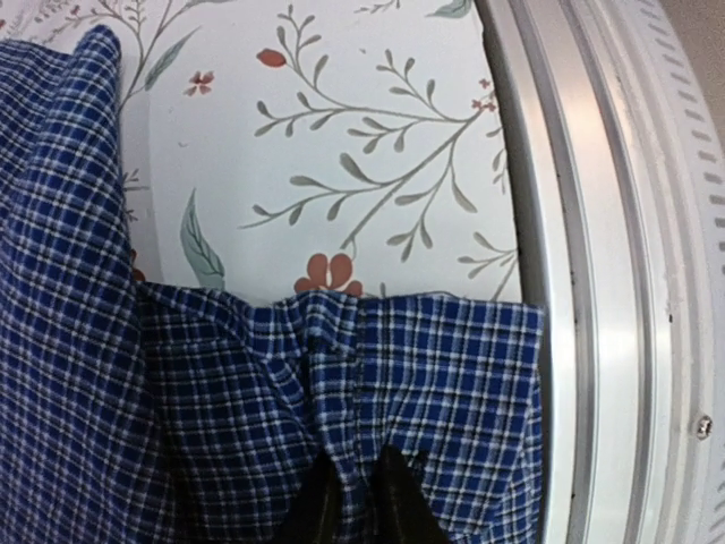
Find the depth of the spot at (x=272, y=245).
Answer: 10.6 centimetres
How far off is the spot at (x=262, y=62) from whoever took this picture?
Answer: 11.6 centimetres
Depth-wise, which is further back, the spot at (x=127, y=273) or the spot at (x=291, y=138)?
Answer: the spot at (x=291, y=138)
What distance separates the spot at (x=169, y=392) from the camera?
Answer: 9.3 centimetres
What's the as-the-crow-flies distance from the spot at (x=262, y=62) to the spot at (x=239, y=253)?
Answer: 6.6 centimetres
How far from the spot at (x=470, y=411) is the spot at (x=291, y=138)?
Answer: 9.3 centimetres
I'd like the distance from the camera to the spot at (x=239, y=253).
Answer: 10.5 centimetres
